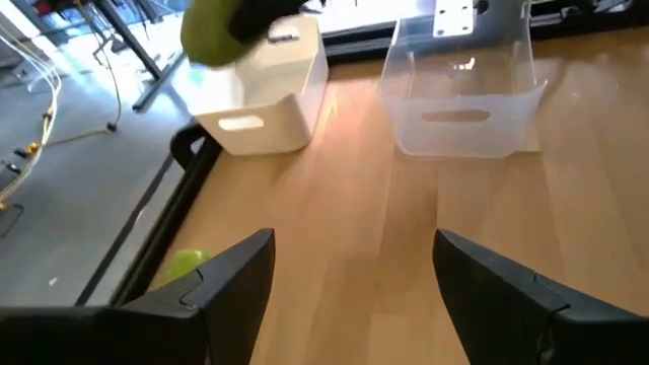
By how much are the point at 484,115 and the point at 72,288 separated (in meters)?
1.904

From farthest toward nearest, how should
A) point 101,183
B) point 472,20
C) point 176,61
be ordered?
point 176,61
point 101,183
point 472,20

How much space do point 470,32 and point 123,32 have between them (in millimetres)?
2721

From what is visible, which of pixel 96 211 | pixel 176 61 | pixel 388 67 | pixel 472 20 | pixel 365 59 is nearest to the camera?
pixel 388 67

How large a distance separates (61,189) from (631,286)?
2.667 meters

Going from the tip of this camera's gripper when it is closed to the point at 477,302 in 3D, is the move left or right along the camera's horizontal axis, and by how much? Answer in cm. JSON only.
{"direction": "right", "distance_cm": 2.9}

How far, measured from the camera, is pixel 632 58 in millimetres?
348

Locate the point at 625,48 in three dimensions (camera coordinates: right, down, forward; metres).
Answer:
(0.329, -0.152, 0.359)

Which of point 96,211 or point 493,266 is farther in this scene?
point 96,211

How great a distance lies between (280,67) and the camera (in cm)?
50.9

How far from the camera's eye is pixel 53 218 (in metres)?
1.910

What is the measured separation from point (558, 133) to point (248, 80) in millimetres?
409

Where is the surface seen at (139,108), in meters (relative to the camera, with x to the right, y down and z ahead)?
(-1.414, -0.577, 2.454)

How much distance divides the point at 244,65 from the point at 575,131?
16.92 inches

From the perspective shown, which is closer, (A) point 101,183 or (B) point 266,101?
(B) point 266,101

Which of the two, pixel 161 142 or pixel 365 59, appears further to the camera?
pixel 161 142

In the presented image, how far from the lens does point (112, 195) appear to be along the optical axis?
1887 mm

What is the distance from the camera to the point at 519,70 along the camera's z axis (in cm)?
37.0

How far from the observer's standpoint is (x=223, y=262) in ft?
0.260

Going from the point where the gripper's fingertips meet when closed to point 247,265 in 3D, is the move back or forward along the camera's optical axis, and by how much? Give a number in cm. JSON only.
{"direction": "back", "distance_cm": 3.0}

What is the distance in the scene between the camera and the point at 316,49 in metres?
0.447

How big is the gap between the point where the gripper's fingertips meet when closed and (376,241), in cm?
20.1

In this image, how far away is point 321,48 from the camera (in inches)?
18.20

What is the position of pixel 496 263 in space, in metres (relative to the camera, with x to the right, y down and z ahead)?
(0.040, 0.018, 0.077)

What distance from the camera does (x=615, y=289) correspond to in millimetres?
228

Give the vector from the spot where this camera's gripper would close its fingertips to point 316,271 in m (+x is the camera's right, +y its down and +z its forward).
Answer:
(-0.020, 0.060, 0.194)

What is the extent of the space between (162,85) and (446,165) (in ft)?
9.141
